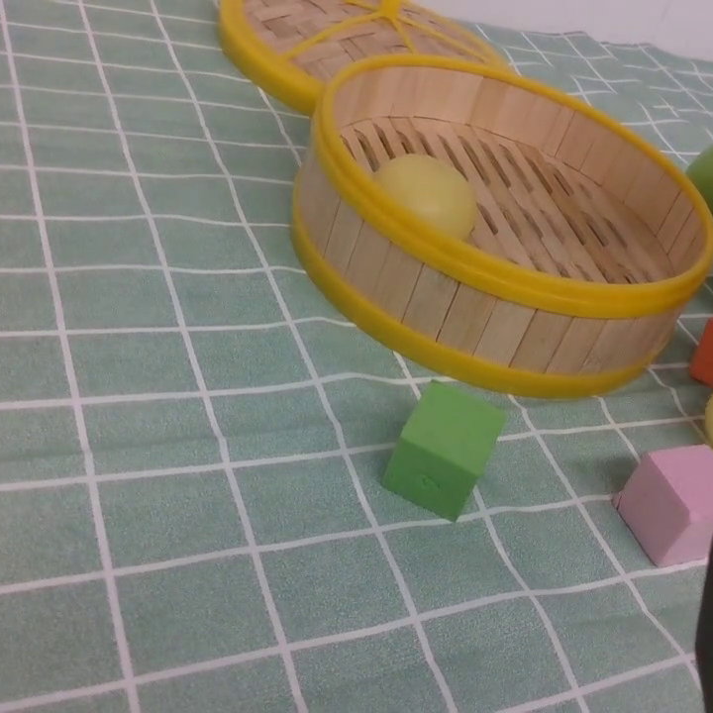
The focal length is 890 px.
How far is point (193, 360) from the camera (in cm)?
36.9
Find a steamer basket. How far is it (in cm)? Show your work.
Location: (532, 310)
Edge pixels: (312, 138), (675, 320)
Span in the image = √((675 − 312)² + (320 − 138)²) = 406 px
Actual span ≈ 19.5 cm
Depth = focal length × actual span ÷ span in the image = 890 × 19.5 ÷ 406 = 42.7 cm
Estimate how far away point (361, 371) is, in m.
0.399
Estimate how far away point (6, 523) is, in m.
0.289
